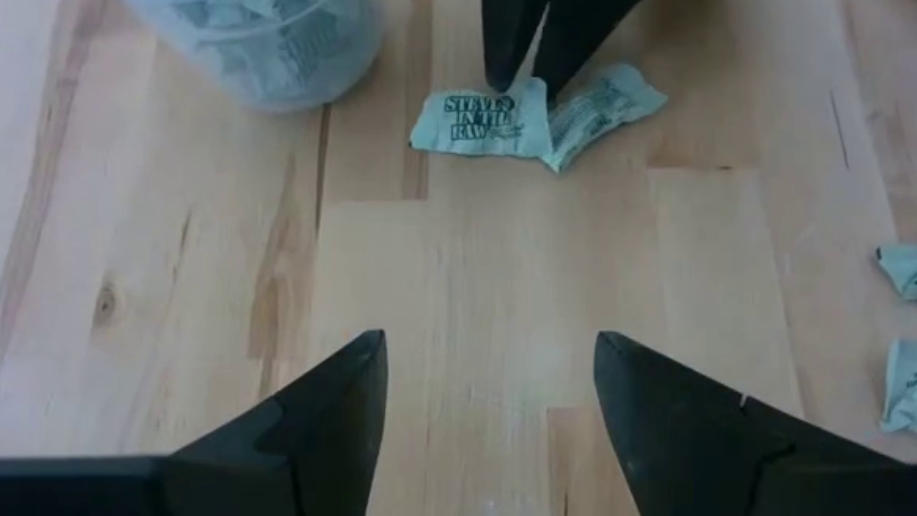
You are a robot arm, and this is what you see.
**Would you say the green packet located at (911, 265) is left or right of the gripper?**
right

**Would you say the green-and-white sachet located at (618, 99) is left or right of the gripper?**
right

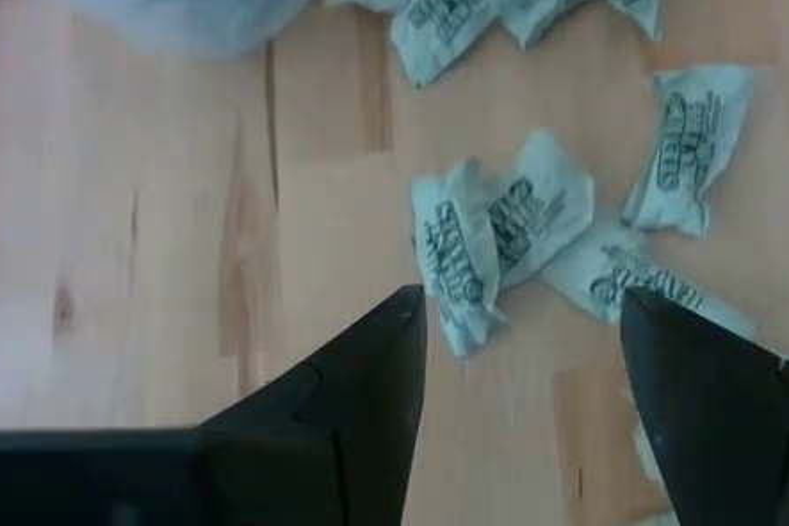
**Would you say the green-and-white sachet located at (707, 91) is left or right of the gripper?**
right

